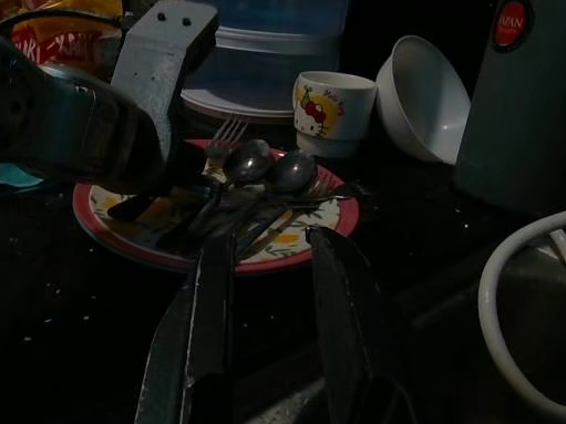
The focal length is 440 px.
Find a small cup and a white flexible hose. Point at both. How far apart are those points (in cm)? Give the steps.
Small cup: pixel (333, 102), depth ~ 45.6 cm
White flexible hose: pixel (498, 350), depth ~ 28.2 cm
Difference across the image ~ 20.3 cm
Depth difference = 45.6 - 28.2 = 17.4 cm
Total distance = sqrt(difference across the image**2 + depth difference**2) = sqrt(20.3**2 + 17.4**2) = 26.7 cm
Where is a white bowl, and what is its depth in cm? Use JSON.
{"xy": [422, 96], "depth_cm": 53.1}
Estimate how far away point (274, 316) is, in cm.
26.4
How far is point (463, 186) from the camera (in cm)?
43.5
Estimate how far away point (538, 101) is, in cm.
36.6
